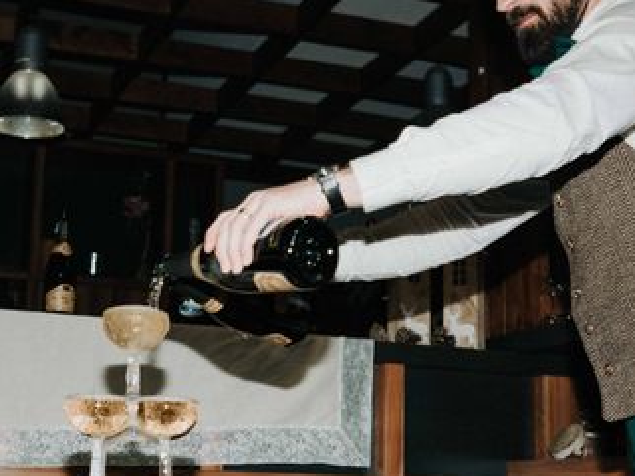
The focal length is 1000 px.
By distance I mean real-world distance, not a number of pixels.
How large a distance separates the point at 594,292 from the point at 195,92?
18.0 feet

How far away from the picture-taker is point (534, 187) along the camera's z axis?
1841mm

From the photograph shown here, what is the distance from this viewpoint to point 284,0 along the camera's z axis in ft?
18.9

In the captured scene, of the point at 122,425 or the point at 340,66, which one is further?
the point at 340,66

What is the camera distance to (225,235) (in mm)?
1240

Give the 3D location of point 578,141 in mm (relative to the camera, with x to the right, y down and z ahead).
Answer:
(316, -115, 1251)

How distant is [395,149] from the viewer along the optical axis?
1.24 meters

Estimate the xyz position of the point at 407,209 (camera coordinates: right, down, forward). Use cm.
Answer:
(18, -6, 205)

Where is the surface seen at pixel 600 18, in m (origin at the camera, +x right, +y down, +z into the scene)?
(0.39, -0.30, 1.44)

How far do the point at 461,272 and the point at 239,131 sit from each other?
12.8 ft

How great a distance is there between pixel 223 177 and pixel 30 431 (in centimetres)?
488

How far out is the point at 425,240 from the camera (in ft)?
5.96

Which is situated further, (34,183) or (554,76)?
(34,183)

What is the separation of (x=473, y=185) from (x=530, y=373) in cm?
228

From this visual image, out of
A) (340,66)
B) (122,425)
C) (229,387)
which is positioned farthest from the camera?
(340,66)

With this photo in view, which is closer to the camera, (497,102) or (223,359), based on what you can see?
(497,102)

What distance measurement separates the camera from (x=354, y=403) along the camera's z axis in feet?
9.94

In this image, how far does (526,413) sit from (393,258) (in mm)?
1776

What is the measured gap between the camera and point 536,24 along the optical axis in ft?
5.22

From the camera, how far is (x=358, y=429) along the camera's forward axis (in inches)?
119

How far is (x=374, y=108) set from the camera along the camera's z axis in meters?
7.09

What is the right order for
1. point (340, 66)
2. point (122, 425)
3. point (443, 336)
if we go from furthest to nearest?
1. point (340, 66)
2. point (443, 336)
3. point (122, 425)

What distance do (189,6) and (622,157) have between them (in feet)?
14.1
